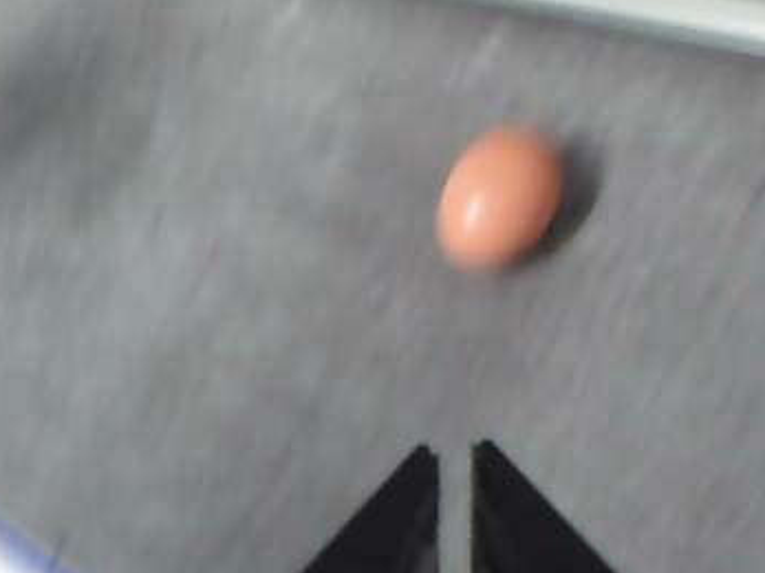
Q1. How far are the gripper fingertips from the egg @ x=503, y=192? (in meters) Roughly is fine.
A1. Around 0.25 meters to the egg @ x=503, y=192.

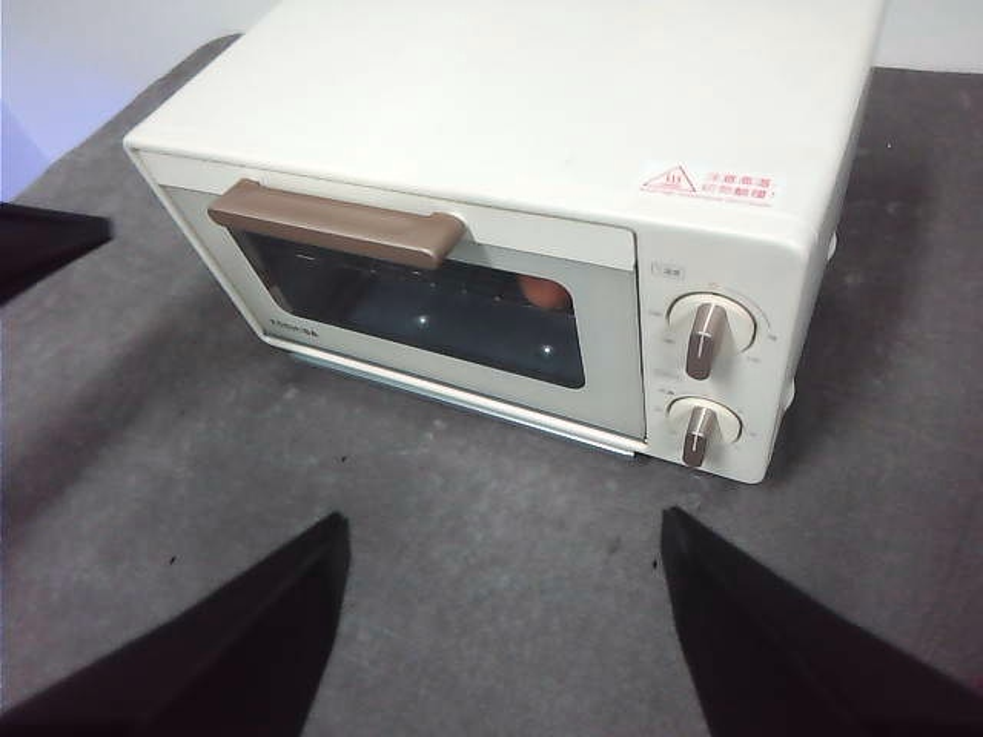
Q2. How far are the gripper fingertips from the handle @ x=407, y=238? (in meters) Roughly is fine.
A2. Around 0.21 meters to the handle @ x=407, y=238.

